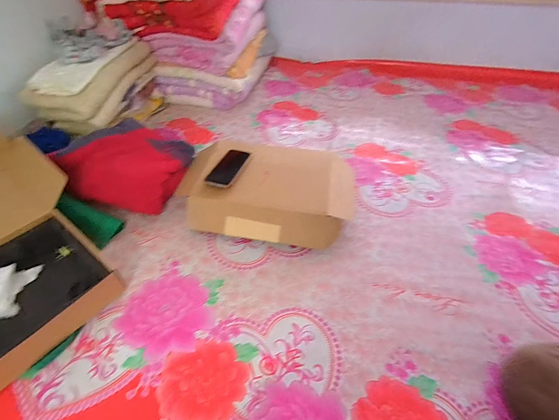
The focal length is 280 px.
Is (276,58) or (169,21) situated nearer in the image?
(169,21)

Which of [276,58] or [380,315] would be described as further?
[276,58]

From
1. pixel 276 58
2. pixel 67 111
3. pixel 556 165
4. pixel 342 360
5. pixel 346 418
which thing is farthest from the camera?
pixel 276 58

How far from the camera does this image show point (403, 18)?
1466 millimetres

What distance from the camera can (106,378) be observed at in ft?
1.607

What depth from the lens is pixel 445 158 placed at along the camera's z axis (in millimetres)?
930

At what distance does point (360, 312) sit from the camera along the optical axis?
1.952 feet

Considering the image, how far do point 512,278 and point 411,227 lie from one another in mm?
223

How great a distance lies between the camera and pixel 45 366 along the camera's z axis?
0.495 m

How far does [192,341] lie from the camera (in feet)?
1.774

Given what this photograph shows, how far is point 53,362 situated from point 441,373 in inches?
28.08

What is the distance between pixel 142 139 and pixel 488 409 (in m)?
0.929

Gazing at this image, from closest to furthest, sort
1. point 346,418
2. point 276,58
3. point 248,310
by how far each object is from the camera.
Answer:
point 346,418 → point 248,310 → point 276,58

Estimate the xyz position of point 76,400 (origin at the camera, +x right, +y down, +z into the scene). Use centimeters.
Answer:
(-35.2, 32.8, 46.7)

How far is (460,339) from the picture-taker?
55.9 centimetres

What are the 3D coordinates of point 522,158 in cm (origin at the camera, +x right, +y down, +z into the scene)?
(77.0, -16.4, 93.4)

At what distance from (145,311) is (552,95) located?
166.3 cm

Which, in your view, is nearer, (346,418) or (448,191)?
(346,418)

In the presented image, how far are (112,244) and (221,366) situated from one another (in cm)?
38.6

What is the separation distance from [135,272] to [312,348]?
1.392 ft

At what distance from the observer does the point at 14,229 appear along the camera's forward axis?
57.3cm

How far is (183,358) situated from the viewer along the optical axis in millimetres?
522

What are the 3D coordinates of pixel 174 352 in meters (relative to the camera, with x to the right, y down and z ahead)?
(-0.201, 0.272, 0.525)
